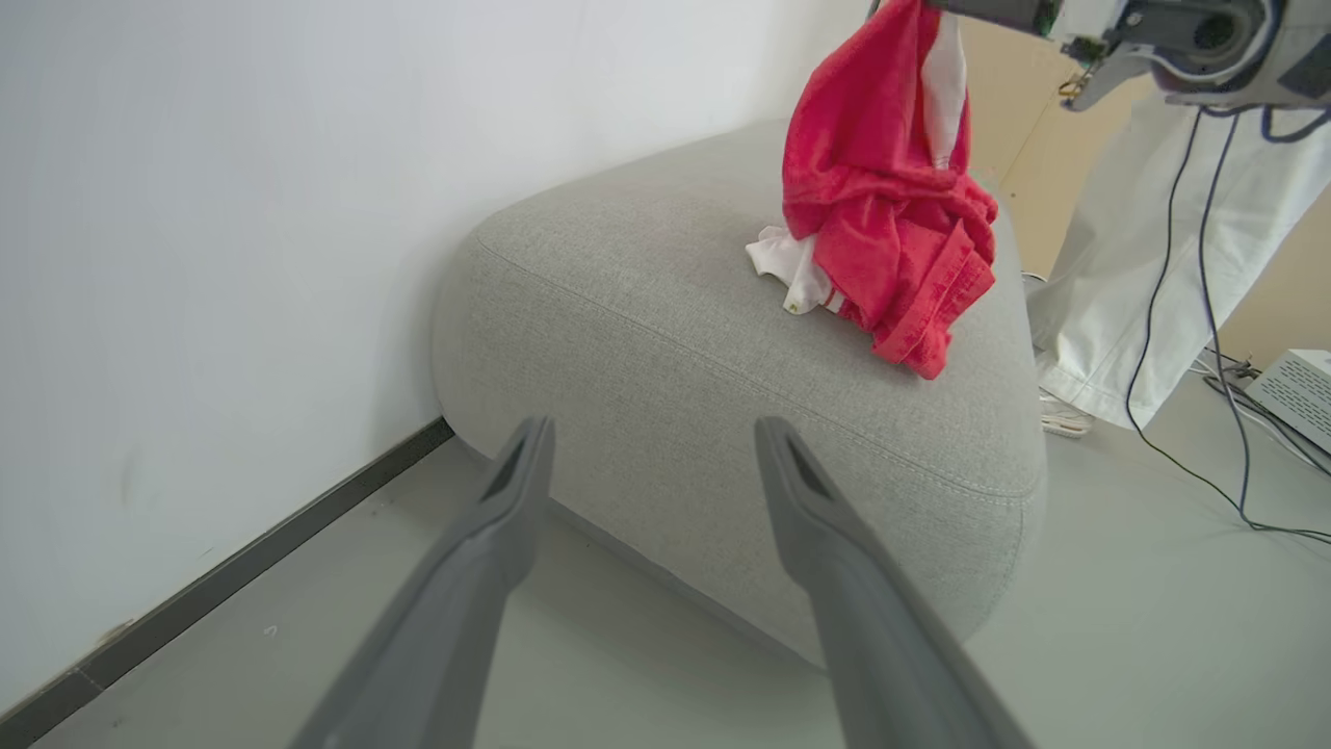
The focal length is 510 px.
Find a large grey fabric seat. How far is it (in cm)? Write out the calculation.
Pixel: (617, 329)
Opposite edges: (484, 221), (1042, 508)
Apparent span = √((1042 − 484)² + (508 − 221)²) = 627 px
Physical span ≈ 49.7 cm
Depth = focal length × physical span / apparent span = 510 × 49.7 / 627 = 40.4 cm
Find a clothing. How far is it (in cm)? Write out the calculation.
Pixel: (898, 214)
Opposite edges: (853, 37), (925, 377)
Apparent span = √((925 − 853)² + (377 − 37)²) = 348 px
Physical span ≈ 22.8 cm
Depth = focal length × physical span / apparent span = 510 × 22.8 / 348 = 33.4 cm
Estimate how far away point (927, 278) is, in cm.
33.5
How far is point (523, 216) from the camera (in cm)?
46.3
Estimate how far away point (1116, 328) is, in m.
0.849
